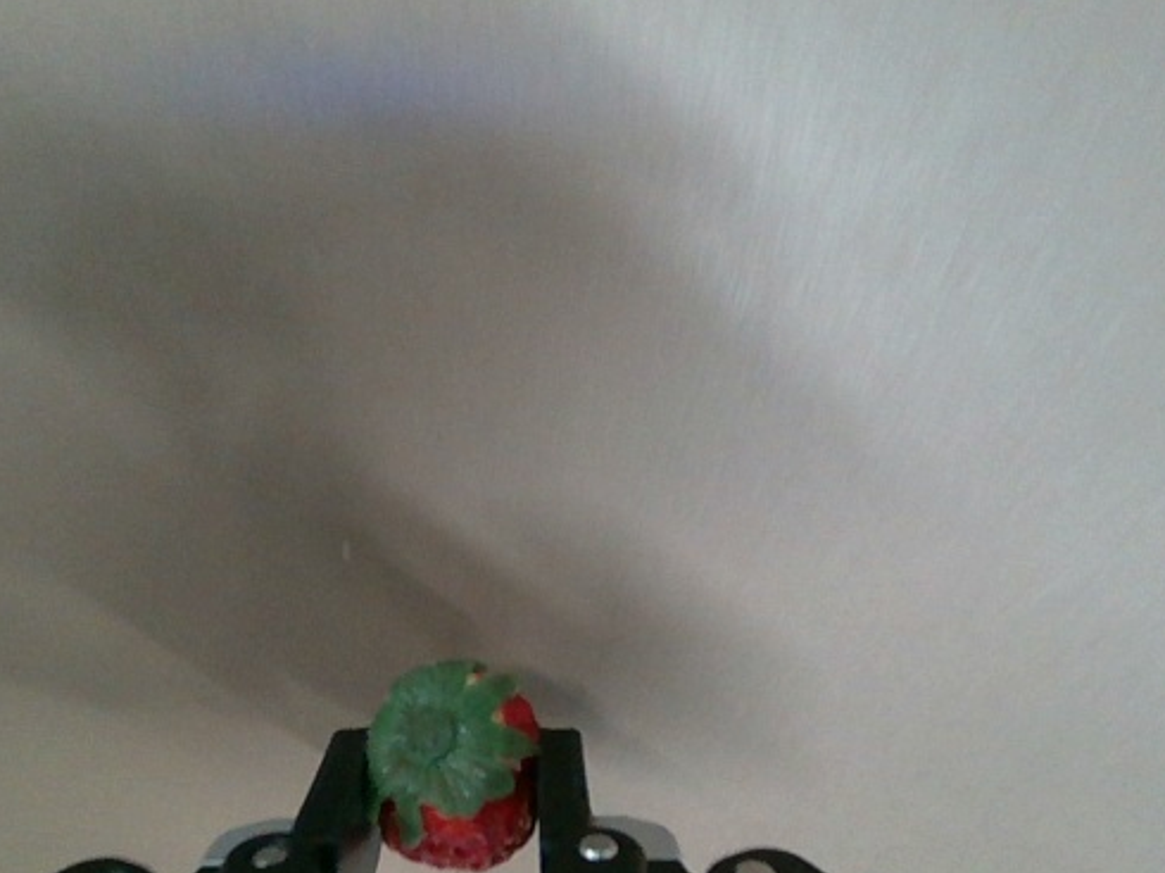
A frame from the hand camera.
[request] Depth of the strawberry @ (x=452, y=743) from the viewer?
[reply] 5.4 in
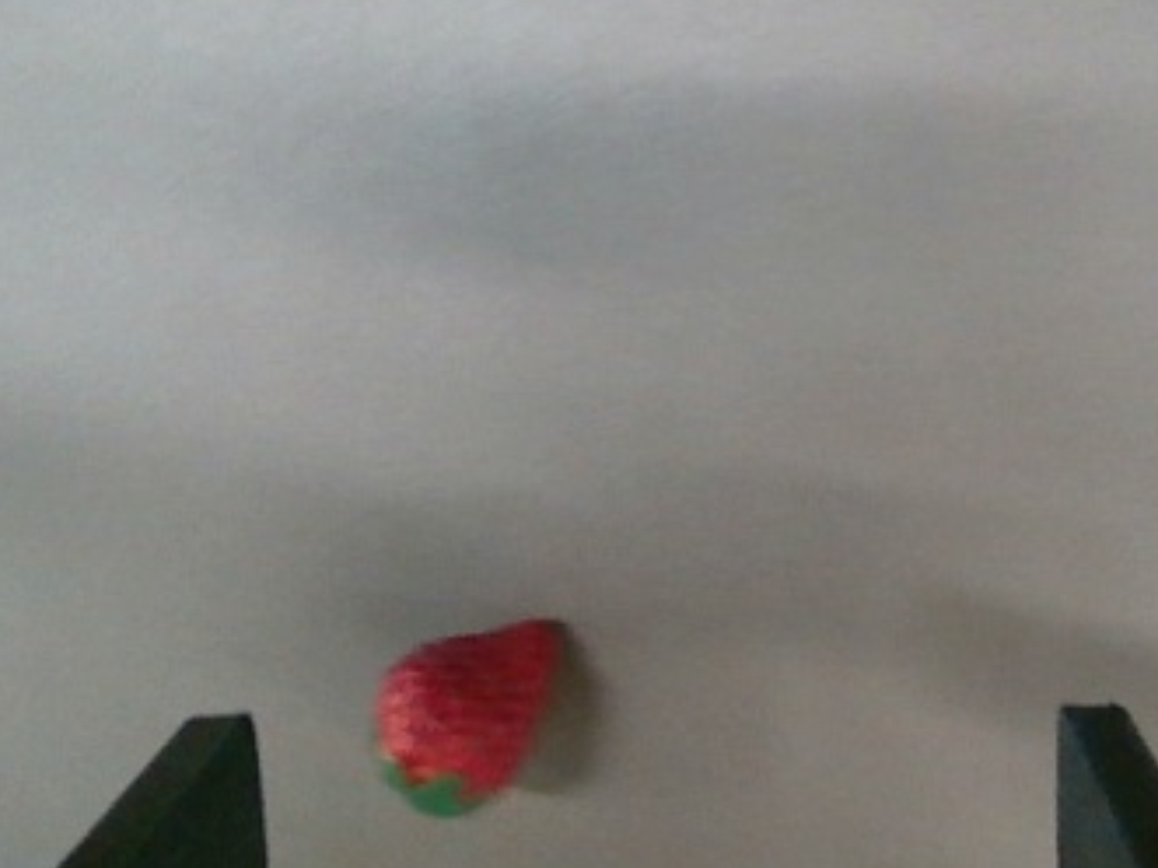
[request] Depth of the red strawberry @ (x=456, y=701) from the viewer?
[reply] 9.5 in
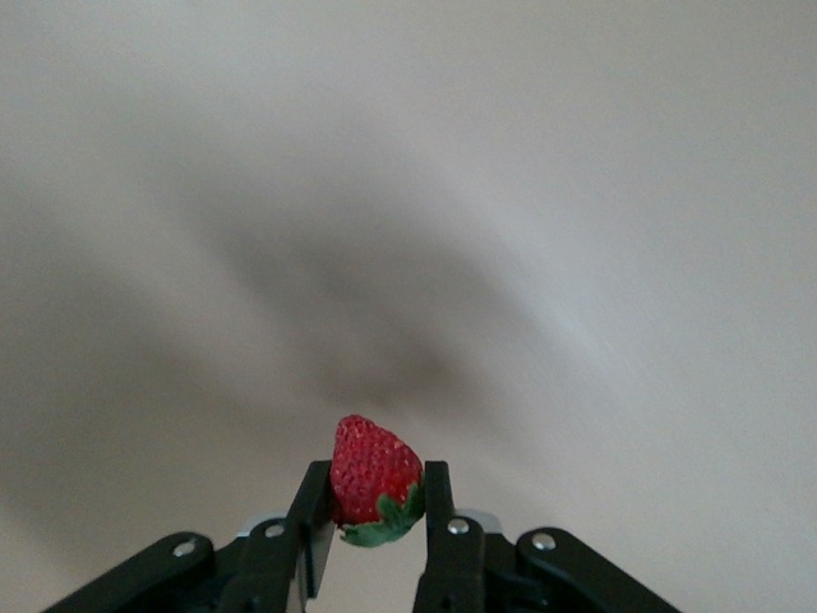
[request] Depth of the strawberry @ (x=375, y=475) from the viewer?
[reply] 5.6 in
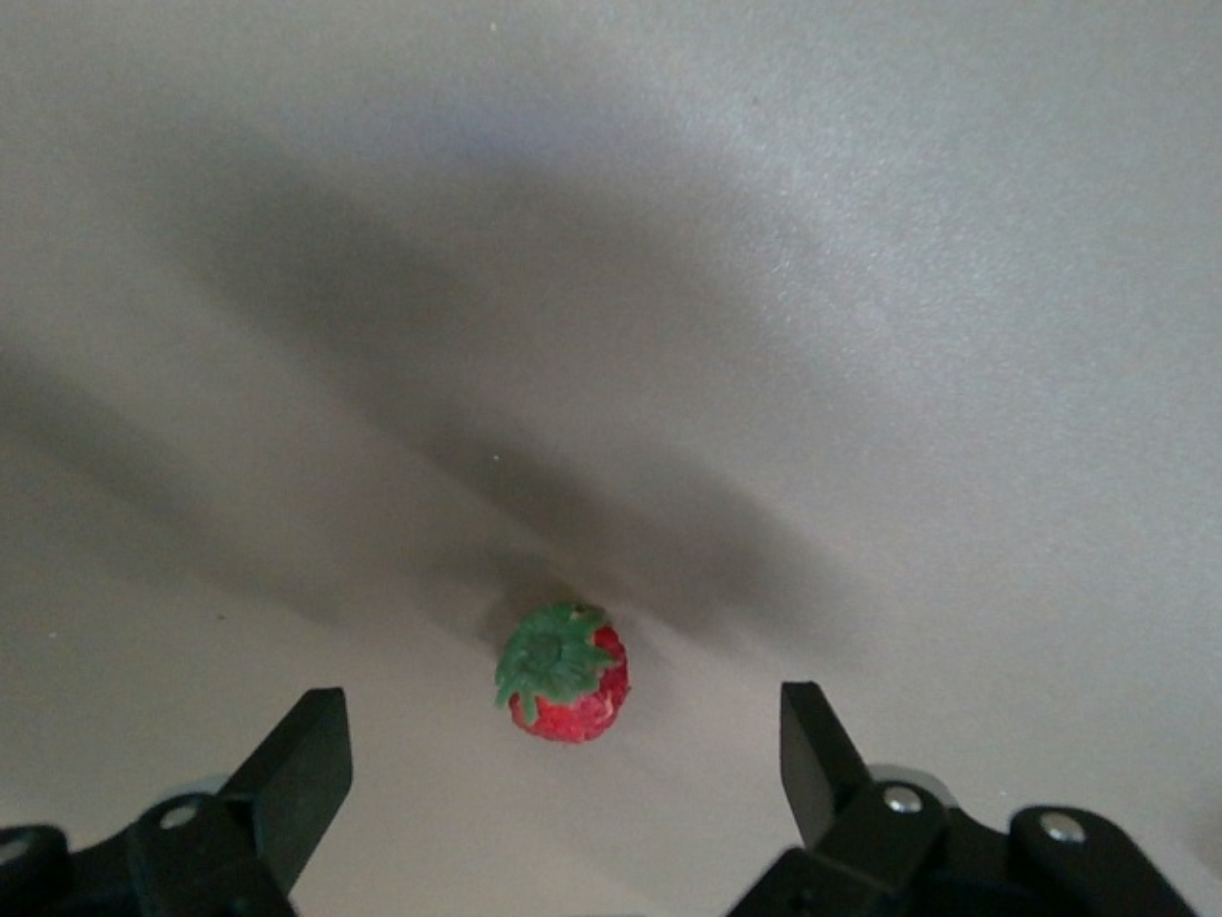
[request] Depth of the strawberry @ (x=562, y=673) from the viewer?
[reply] 6.7 in
